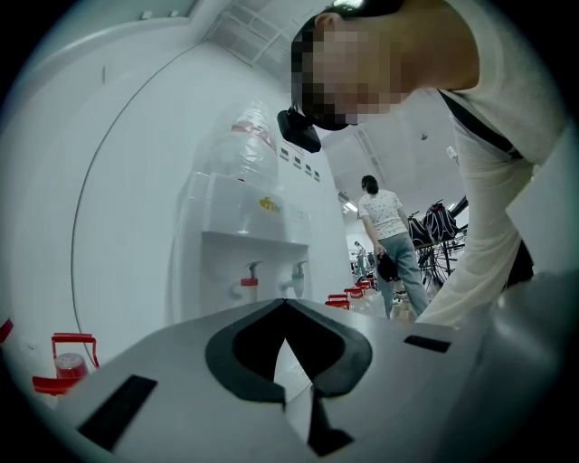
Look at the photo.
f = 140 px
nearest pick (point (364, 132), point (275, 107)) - point (275, 107)
